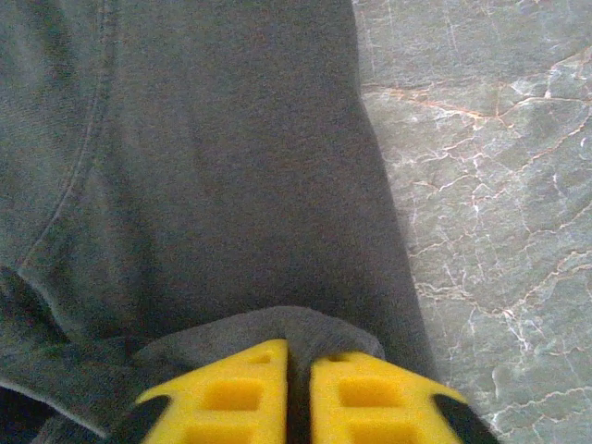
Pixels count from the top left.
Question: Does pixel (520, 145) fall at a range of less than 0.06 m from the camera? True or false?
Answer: false

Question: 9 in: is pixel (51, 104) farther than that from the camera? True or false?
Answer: false

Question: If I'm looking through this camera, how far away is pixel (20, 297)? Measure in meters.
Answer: Roughly 0.146 m from the viewpoint.

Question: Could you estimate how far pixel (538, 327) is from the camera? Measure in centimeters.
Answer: 13.5 cm, roughly.

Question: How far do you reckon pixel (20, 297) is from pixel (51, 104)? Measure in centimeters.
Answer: Around 7.9 cm, point to point.

